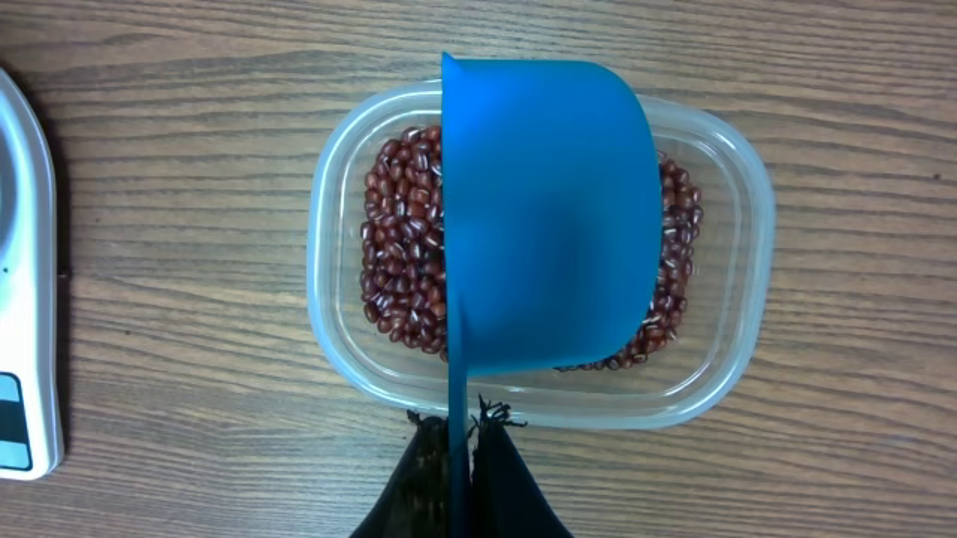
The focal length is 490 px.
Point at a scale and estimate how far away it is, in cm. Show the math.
Pixel: (32, 435)
Opposite edges: (32, 111), (32, 478)
Apparent size = 478 − 111 = 367 px
Actual size ≈ 18.2 cm
Depth = focal length × actual size ÷ apparent size = 490 × 18.2 ÷ 367 = 24.3 cm
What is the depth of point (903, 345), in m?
0.242
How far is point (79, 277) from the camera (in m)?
0.244
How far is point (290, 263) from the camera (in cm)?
24.1
